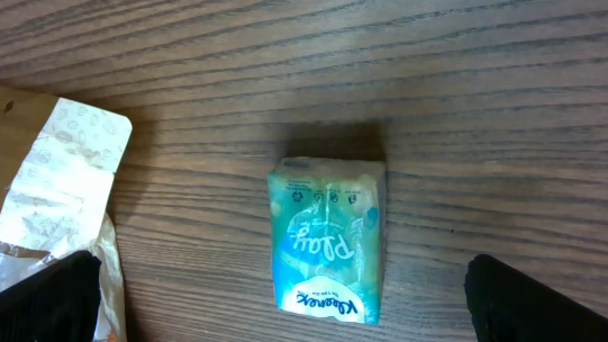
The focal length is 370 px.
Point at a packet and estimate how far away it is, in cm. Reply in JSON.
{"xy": [326, 191], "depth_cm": 14.5}
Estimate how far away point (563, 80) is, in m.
0.149
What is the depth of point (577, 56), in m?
0.146
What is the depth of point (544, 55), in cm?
14.9
